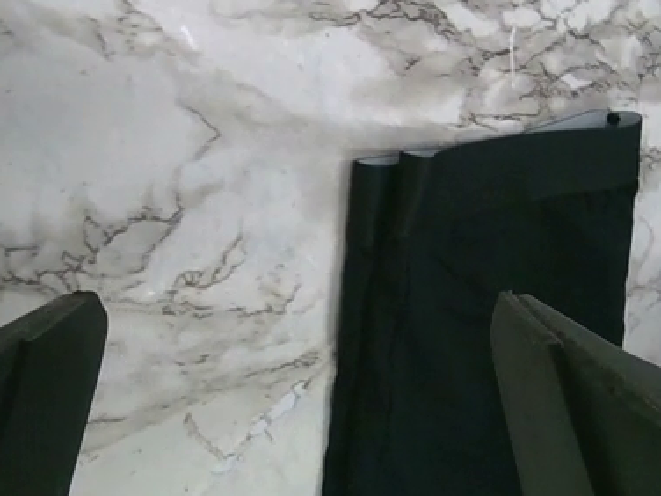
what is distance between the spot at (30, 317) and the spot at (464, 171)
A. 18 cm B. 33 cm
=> A
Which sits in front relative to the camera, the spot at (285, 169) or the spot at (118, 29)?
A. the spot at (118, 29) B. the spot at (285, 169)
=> A
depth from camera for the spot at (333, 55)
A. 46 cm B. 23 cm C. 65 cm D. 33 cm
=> B
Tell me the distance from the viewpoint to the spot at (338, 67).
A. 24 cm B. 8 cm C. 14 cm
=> A
